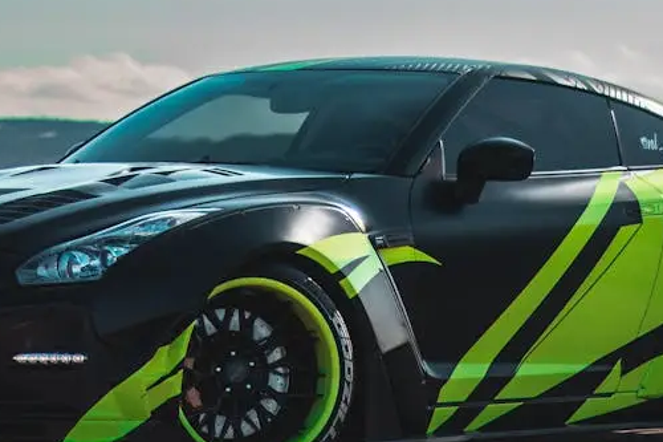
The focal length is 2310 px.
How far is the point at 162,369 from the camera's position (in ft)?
22.4

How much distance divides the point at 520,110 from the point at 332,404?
64.9 inches

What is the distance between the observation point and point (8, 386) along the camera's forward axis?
6.74 metres

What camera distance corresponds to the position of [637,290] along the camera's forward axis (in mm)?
8301

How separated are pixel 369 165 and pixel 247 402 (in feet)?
3.60

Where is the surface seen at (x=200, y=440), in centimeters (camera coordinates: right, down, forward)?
(-39, 66, 697)

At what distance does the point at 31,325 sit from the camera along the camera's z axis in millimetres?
6731

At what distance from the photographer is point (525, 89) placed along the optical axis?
27.7 feet

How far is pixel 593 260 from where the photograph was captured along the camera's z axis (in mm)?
8135

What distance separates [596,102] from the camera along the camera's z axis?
8.67 meters

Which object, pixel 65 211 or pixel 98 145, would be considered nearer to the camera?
pixel 65 211

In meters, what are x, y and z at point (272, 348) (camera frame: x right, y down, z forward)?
(-0.18, 0.39, 7.16)

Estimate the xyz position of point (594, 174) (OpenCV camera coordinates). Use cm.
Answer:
(95, -17, 837)

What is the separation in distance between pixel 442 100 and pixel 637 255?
3.02 ft

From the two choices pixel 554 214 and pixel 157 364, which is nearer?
pixel 157 364

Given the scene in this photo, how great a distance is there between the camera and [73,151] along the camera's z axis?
28.7 feet

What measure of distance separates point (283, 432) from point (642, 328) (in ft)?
5.66

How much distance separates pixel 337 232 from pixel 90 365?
100 centimetres

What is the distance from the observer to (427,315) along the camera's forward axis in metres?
7.58

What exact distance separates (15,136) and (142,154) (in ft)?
176
